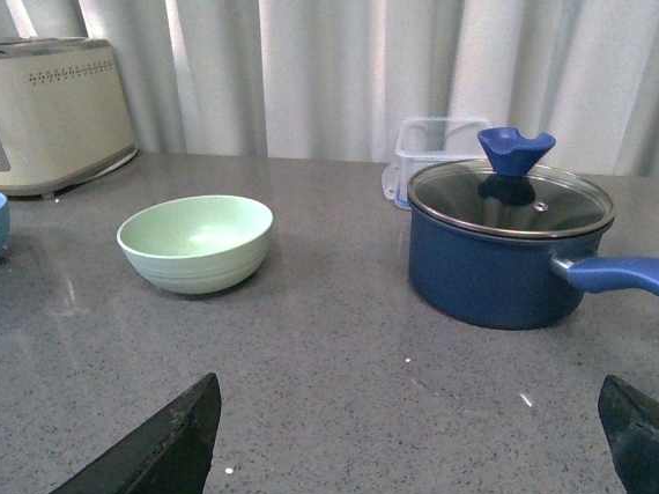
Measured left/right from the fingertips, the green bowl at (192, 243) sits 18.6 cm left.
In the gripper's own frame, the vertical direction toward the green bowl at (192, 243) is down.
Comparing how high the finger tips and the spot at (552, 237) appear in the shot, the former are lower.
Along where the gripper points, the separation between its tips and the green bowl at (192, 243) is 35.4 cm.
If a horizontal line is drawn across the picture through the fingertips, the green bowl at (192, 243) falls above it.
